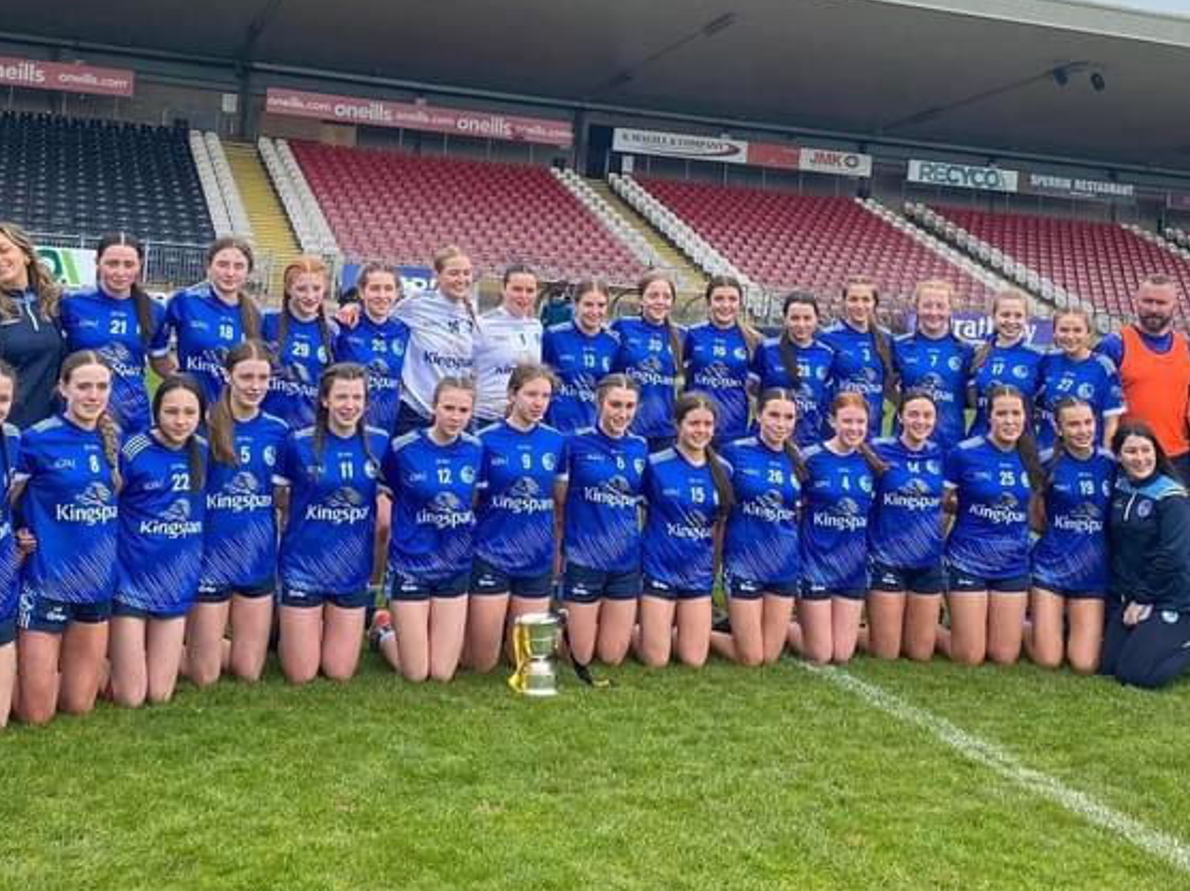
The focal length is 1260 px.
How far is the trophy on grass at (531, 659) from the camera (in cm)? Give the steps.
Opposite edges: (535, 612), (532, 697)
Actual span ≈ 34.3 cm
Span in the image = √((535 − 532)² + (697 − 612)²) = 85 px
Depth = focal length × actual span / span in the image = 1260 × 34.3 / 85 = 508.4 cm
